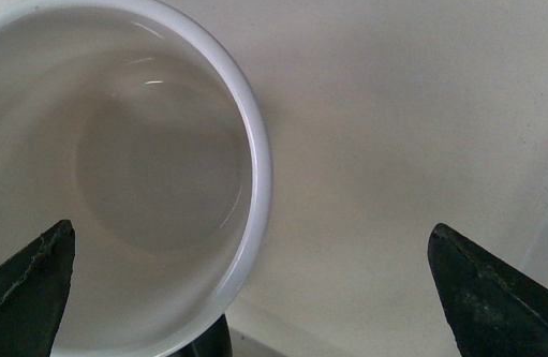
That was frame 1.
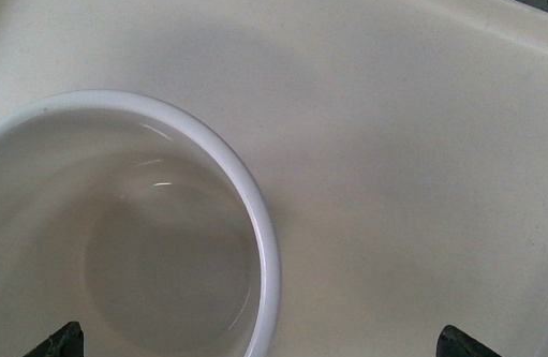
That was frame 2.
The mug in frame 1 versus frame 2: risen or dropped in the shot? risen
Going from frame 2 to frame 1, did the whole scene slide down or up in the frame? up
